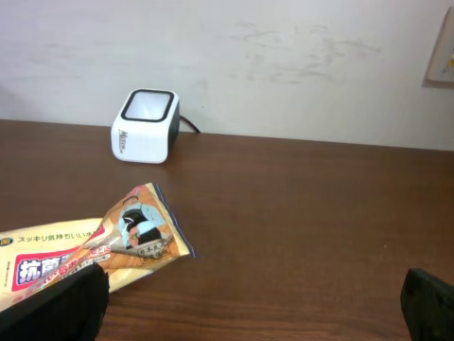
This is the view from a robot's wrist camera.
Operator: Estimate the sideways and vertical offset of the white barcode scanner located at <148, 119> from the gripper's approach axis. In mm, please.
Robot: 172 millimeters left, then 60 millimeters down.
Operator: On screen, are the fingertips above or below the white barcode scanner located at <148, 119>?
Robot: Below.
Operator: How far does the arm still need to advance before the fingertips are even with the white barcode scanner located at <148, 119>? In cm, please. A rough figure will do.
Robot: 41 centimeters.
